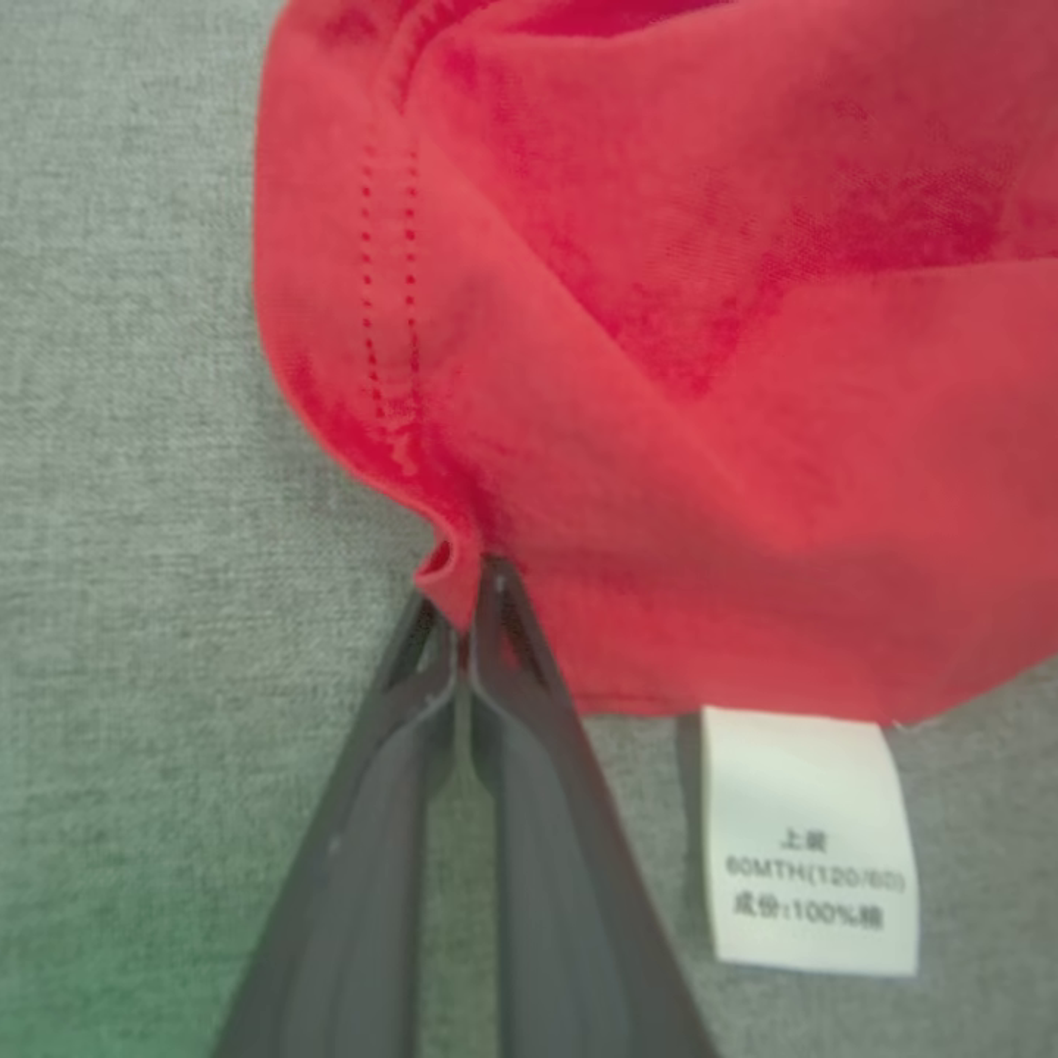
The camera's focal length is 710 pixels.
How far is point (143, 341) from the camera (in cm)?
11.1
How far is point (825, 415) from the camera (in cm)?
11.2
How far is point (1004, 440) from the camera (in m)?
0.110
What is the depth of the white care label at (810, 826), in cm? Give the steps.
Real span ≈ 3.4 cm
Opposite edges: (808, 718), (814, 971)
Span in pixels = sqrt((814 - 808)^2 + (971 - 718)^2) = 253 px
Depth = focal length * real span / span in pixels = 710 * 3.4 / 253 = 9.5 cm
